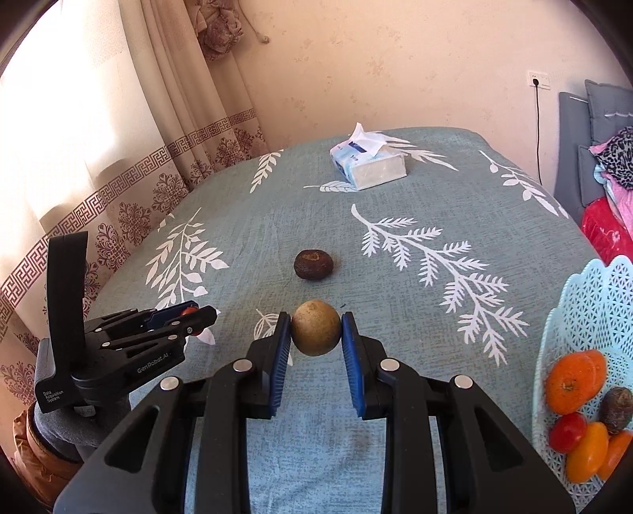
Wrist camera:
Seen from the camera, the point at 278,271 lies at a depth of 28.5 cm.
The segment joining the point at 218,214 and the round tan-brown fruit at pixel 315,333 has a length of 40.8 cm.
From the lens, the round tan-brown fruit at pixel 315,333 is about 11.0 cm away.
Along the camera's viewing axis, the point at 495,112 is 78.6 cm out.
